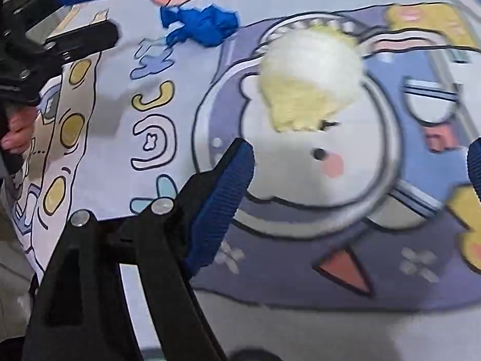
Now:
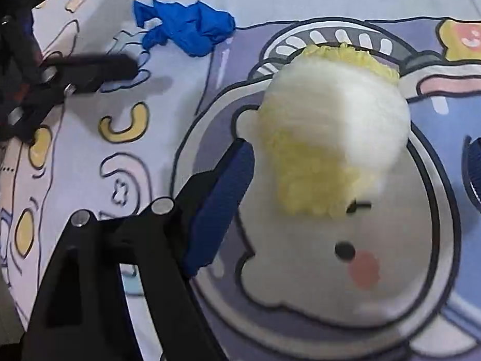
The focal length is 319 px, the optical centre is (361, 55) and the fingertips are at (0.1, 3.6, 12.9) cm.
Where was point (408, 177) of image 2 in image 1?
[363, 104]
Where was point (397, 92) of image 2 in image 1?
[355, 54]
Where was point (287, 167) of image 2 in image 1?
[278, 106]
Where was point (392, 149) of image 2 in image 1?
[351, 88]
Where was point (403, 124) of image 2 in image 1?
[359, 73]
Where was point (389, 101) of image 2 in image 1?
[349, 60]
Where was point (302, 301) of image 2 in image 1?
[288, 195]
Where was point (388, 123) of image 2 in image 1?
[348, 73]
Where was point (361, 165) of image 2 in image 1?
[329, 100]
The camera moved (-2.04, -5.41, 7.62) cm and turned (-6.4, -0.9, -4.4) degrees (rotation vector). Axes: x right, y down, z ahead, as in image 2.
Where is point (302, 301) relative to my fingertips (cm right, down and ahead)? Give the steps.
Same point in image 1: (288, 195)
Lens distortion: too large to triangulate
Depth ≈ 11.5 cm
Right of the camera ≈ -2.8 cm
Down from the camera ≈ 11.6 cm
From the fingertips = (right, down, depth) − fingertips = (-2.8, 11.6, 11.5) − (0.1, 3.6, 12.9) = (-2.9, 8.0, -1.4) cm
Between the fingers? no
